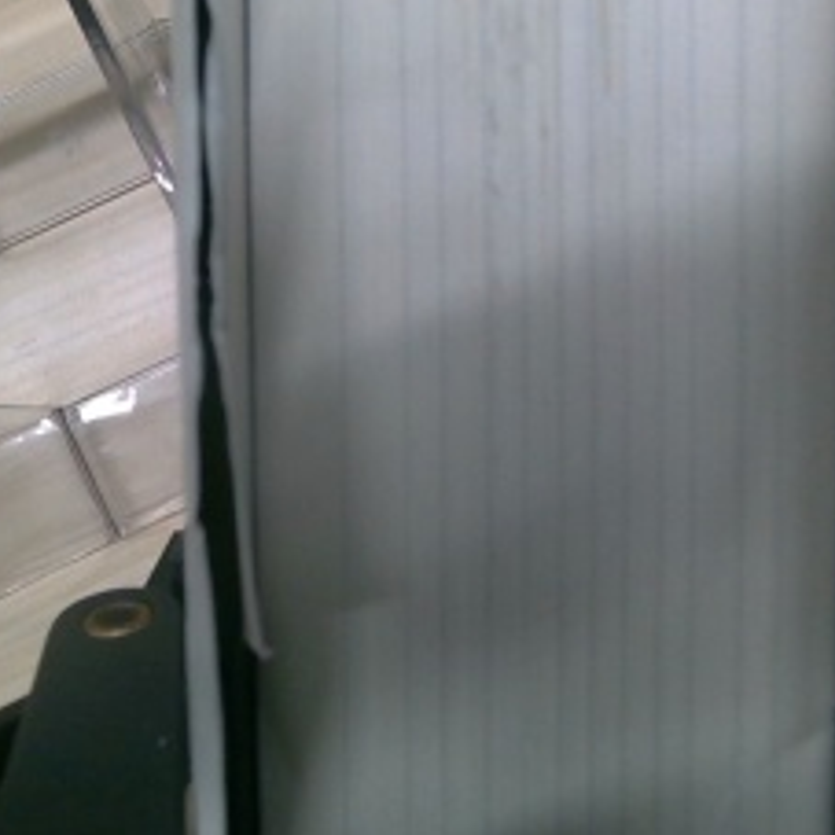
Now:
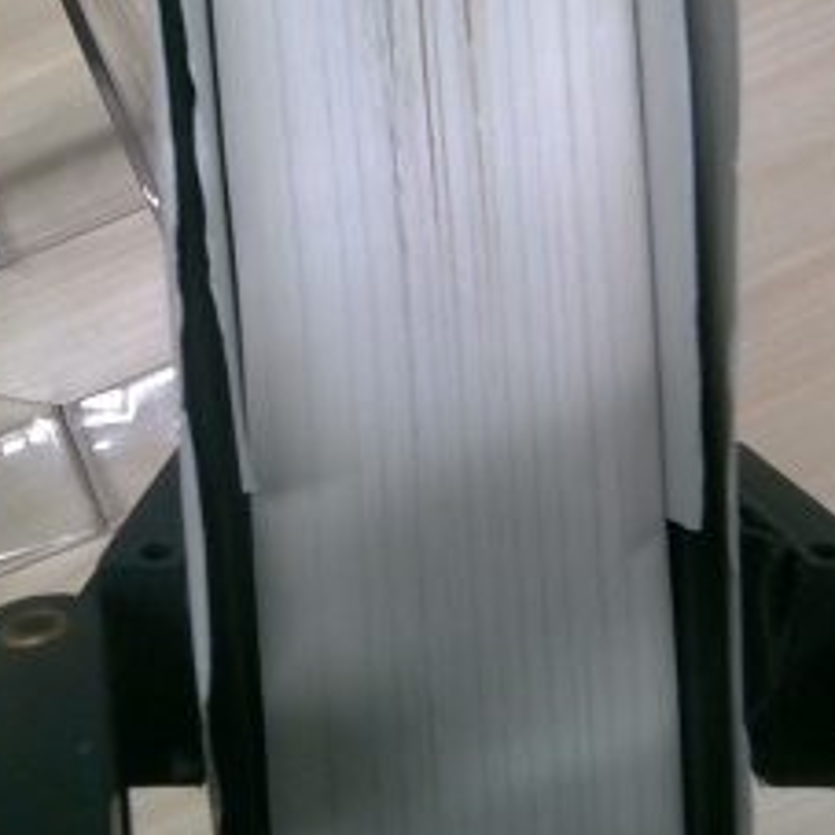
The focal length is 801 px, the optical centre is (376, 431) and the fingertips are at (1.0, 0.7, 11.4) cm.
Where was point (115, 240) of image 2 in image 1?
[115, 218]
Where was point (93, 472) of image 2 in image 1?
[101, 478]
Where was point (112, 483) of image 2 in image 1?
[121, 487]
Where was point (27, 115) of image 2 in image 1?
[7, 89]
